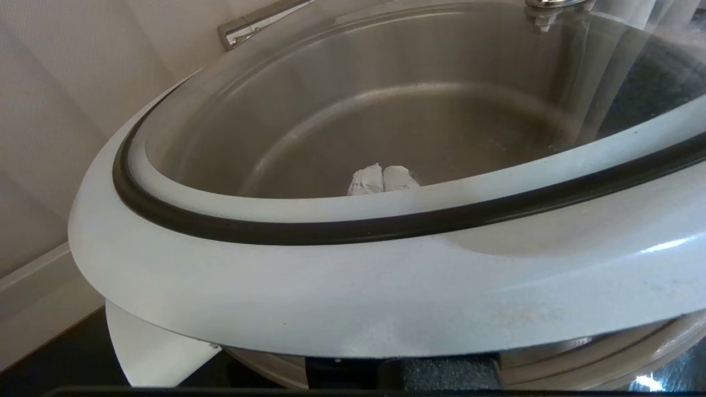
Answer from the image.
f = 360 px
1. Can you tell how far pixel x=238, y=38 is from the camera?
30.7 cm.
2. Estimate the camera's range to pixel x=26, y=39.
25.9 cm.
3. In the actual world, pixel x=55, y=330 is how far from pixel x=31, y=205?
10.8 cm.
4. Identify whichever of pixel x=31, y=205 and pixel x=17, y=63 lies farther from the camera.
Pixel x=31, y=205.
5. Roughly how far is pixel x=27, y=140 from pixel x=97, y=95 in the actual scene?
6.3 cm.
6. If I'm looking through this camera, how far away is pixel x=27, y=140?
28.6 cm.
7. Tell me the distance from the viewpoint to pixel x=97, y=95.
30.0 cm.
